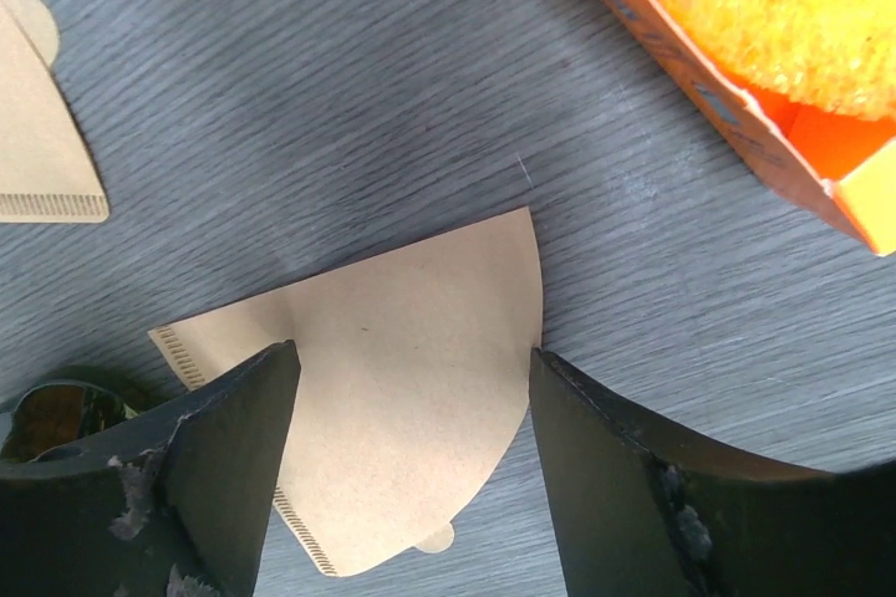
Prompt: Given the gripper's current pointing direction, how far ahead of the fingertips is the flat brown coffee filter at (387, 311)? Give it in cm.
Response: The flat brown coffee filter at (387, 311) is 1.1 centimetres ahead.

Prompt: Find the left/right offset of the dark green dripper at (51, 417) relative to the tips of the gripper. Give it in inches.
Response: Close to 4.2 inches to the left.

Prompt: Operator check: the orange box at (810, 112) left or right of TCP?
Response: Right, that's it.

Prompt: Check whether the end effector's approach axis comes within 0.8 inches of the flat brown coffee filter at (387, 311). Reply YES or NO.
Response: YES.

